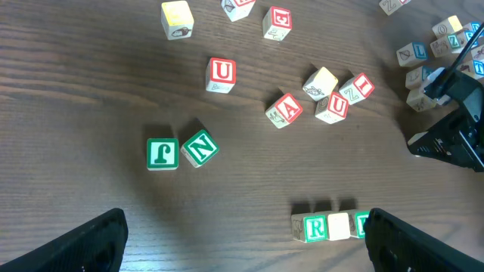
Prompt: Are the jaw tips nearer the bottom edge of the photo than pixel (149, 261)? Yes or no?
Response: No.

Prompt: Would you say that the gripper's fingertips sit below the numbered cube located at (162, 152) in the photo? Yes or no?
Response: Yes.

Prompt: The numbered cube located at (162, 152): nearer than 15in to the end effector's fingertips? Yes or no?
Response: Yes.

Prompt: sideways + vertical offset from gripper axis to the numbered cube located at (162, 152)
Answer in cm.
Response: Go 8.1cm to the left and 5.0cm down.

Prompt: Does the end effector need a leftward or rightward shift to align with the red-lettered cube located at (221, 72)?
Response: Confirmed: left.

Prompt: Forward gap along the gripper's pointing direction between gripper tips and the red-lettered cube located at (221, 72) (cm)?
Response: I'd say 21.7cm.

